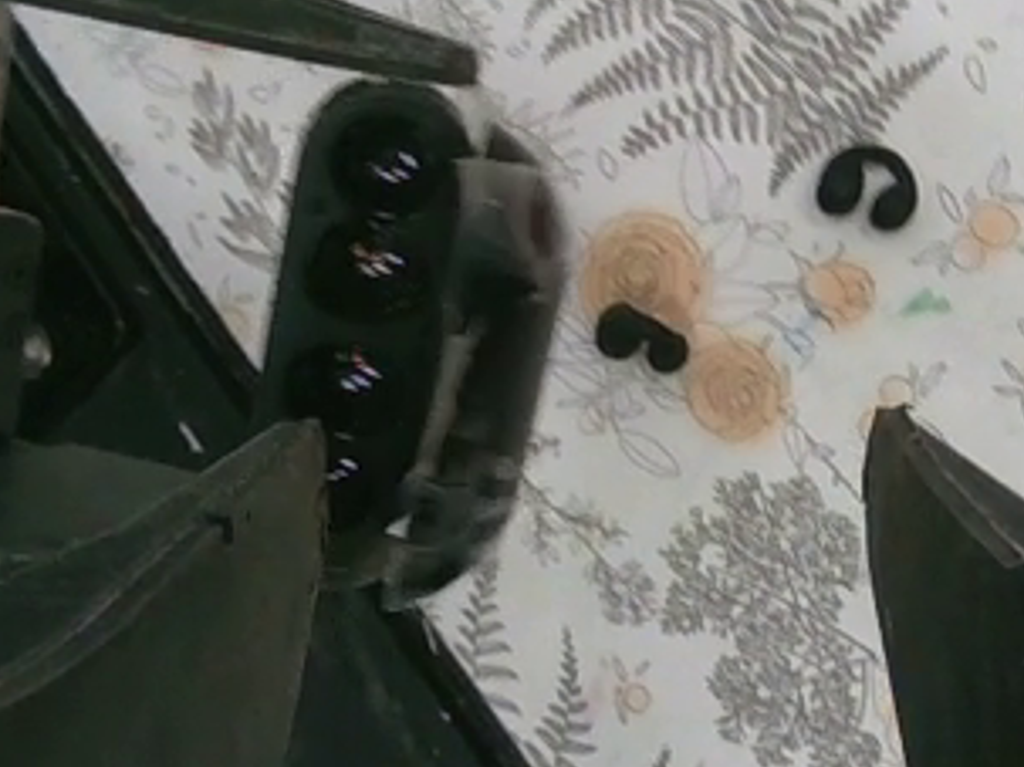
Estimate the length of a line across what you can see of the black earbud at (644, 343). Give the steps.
Real size ≈ 2.6 cm
Endpoints: (598, 321), (683, 363)
Apparent size = √((683 - 598)² + (363 - 321)²) = 95 px
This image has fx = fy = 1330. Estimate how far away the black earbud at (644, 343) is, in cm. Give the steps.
Distance from the camera = focal length · real size / apparent size = 1330 · 2.6 / 95 = 36.4 cm
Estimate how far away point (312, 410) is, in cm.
17.4
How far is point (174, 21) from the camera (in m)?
0.17
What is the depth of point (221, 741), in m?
0.11
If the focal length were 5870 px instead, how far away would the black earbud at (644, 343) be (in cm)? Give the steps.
Distance from the camera = focal length · real size / apparent size = 5870 · 2.6 / 95 = 160.7 cm
